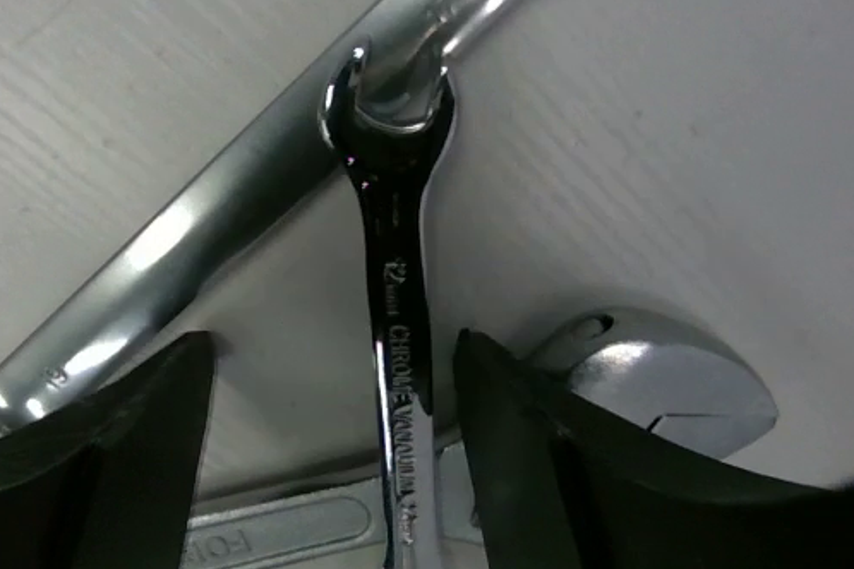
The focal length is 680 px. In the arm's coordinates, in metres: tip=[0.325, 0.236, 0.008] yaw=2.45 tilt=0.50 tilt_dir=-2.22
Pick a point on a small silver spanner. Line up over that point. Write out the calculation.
Small silver spanner: pixel (398, 343)
Spot straight below the gripper: (332, 339)
Gap right in the picture ≈ 0.014 m
Gap up in the picture ≈ 0.005 m
Picture right, in the arm's axes = (cos(yaw), sin(yaw)) = (cos(2.45), sin(2.45)) = (-0.770, 0.638)
Picture up, in the arm's axes = (-sin(yaw), cos(yaw)) = (-0.638, -0.770)
Move = gap right * picture right + gap up * picture up = 0.014 * (-0.770, 0.638) + 0.005 * (-0.638, -0.770) = (-0.014, 0.005) m
New position = tip + move = (0.325, 0.236) + (-0.014, 0.005) = (0.311, 0.241) m
Distance to move = sqrt((-0.014)^2 + 0.005^2) = 0.015 m
Already lined up (within 0.02 m)? 0.015 < 0.02, so yes
